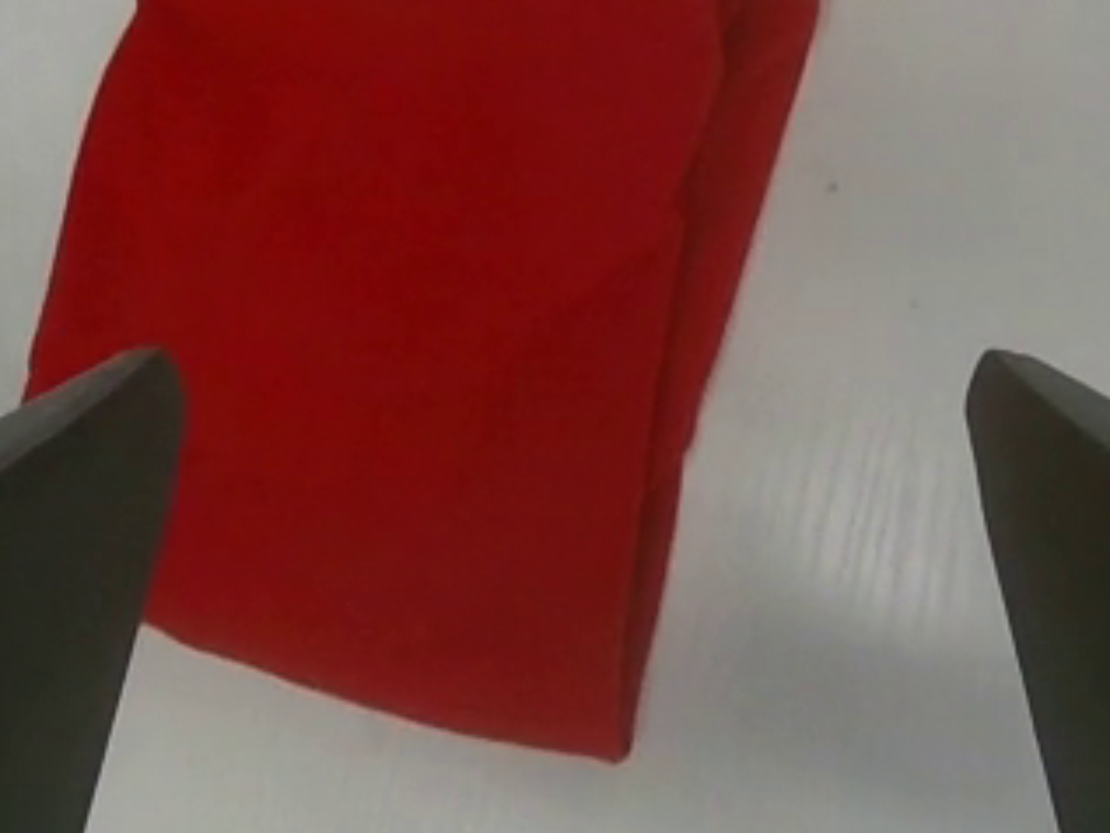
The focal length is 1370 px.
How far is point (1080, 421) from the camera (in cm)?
12.1
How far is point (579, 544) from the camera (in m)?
0.316
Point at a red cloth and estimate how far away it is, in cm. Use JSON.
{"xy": [418, 180], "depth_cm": 33.9}
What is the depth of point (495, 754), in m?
0.327
